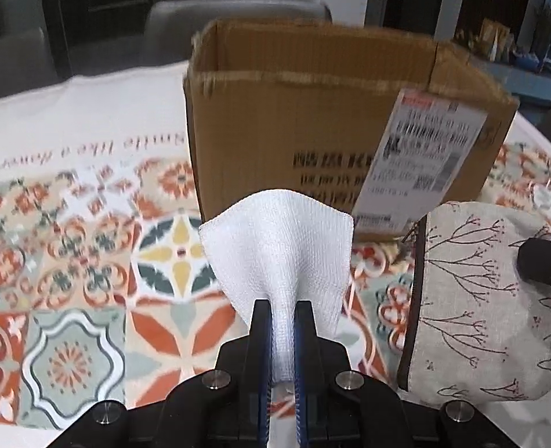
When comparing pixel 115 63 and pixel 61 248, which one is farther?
pixel 115 63

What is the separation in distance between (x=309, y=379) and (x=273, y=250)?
0.217 ft

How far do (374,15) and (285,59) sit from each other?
138.99 inches

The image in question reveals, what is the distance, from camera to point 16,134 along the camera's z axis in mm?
429

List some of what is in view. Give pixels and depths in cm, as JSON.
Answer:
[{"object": "folded white cloth", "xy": [281, 244], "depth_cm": 13.8}]

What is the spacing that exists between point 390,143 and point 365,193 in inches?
1.83

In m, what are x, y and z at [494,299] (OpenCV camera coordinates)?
(0.090, 0.031, 0.126)

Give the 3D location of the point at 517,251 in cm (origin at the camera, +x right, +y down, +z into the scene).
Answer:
(10.4, 1.2, 12.9)

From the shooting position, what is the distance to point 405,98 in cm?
20.2

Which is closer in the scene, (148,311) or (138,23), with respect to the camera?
(148,311)

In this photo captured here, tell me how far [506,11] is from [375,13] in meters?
1.44

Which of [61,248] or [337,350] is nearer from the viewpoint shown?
[337,350]

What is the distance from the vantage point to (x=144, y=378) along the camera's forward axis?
0.22 meters

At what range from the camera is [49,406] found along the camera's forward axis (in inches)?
7.48

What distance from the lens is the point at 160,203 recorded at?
1.094ft

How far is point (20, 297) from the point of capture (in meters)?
0.25

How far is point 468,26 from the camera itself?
2057mm

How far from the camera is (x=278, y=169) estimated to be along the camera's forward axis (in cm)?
24.0
